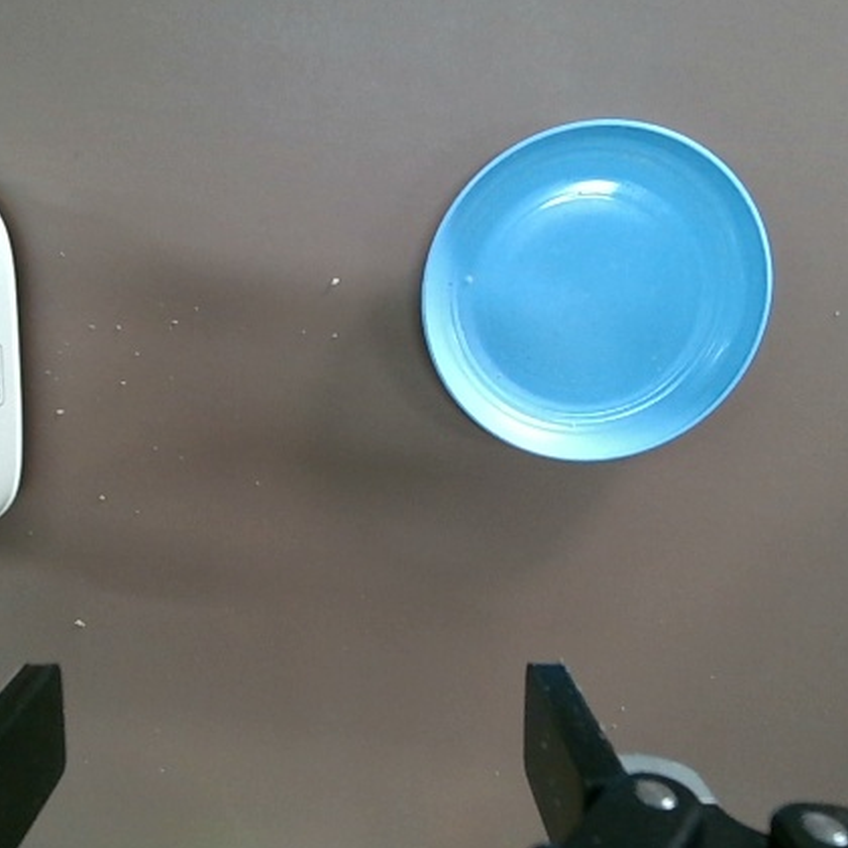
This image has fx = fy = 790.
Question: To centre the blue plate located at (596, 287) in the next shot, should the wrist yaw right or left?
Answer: Right.

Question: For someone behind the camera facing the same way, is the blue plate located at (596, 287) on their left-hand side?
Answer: No.

